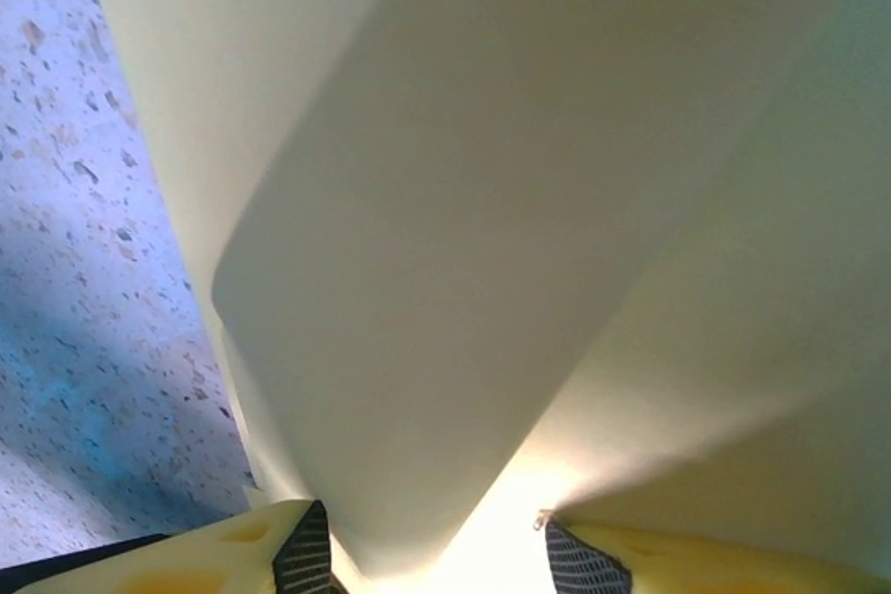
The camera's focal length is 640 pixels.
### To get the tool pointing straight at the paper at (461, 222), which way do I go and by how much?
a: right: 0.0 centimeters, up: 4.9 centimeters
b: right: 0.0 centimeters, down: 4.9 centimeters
a

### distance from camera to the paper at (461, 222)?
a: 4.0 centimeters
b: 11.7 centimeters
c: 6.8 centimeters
c

